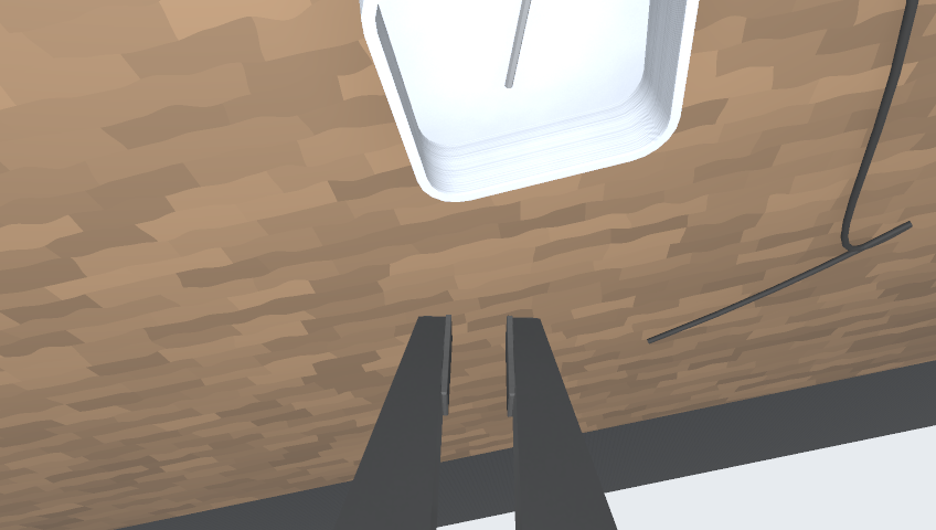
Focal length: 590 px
- forward reach from the fingertips to the tray near (556, 99): 179 millimetres
- the driver bit near (518, 42) offset left or right of the jaws: right by 16 millimetres
- the driver bit near (518, 42) depth along approach from the gripper tips: 167 millimetres
- the surface at (620, 114) along-axis offset from the fingertips: 178 millimetres
